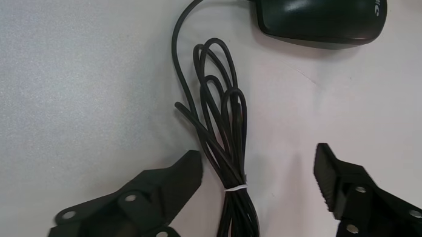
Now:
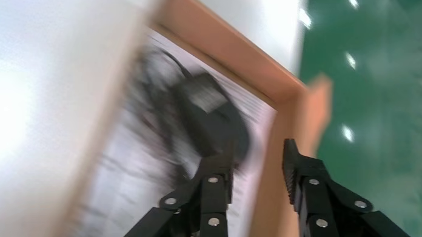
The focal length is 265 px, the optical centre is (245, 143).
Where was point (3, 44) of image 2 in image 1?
out of view
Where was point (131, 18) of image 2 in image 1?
out of view
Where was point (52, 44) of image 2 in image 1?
out of view
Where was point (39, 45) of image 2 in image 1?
out of view
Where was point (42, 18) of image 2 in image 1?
out of view
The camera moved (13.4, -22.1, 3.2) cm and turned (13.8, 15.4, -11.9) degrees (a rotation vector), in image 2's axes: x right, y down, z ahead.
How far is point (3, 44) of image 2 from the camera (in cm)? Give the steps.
Same point in image 1: out of view, so can't triangulate
Estimated depth ≈ 21.0 cm
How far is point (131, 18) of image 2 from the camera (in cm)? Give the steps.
Same point in image 1: out of view, so can't triangulate
Estimated depth ≈ 27.7 cm
